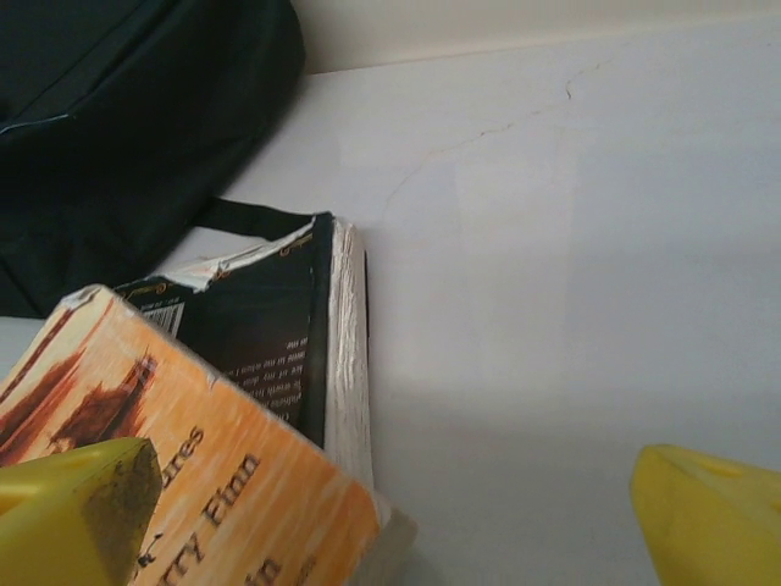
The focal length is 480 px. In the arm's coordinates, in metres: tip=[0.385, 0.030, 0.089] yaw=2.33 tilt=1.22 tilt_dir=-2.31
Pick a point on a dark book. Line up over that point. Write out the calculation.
Dark book: at (262, 336)
Where the gripper would land: (440, 562)
Gap right in the picture: about -0.069 m
Gap up in the picture: about 0.086 m
Picture right, in the arm's axes = (cos(yaw), sin(yaw)) = (cos(2.33), sin(2.33)) = (-0.688, 0.725)
Picture up, in the arm's axes = (-sin(yaw), cos(yaw)) = (-0.725, -0.688)
Move = gap right * picture right + gap up * picture up = -0.069 * (-0.688, 0.725) + 0.086 * (-0.725, -0.688) = (-0.015, -0.109) m
New position = tip + move = (0.385, 0.030) + (-0.015, -0.109) = (0.370, -0.079) m
Distance to move = sqrt((-0.015)^2 + (-0.109)^2) = 0.110 m
Lined up already (within 0.02 m)? 0.110 >= 0.02, so no
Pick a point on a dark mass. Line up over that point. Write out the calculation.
Dark mass: at (110, 110)
Where the gripper would land: (440, 562)
Gap right in the picture: about -0.149 m
Gap up in the picture: about 0.196 m
Picture right, in the arm's axes = (cos(yaw), sin(yaw)) = (cos(2.33), sin(2.33)) = (-0.688, 0.725)
Picture up, in the arm's axes = (-sin(yaw), cos(yaw)) = (-0.725, -0.688)
Move = gap right * picture right + gap up * picture up = -0.149 * (-0.688, 0.725) + 0.196 * (-0.725, -0.688) = (-0.040, -0.243) m
New position = tip + move = (0.385, 0.030) + (-0.040, -0.243) = (0.345, -0.213) m
Distance to move = sqrt((-0.040)^2 + (-0.243)^2) = 0.246 m
Lined up already (within 0.02 m)? 0.246 >= 0.02, so no
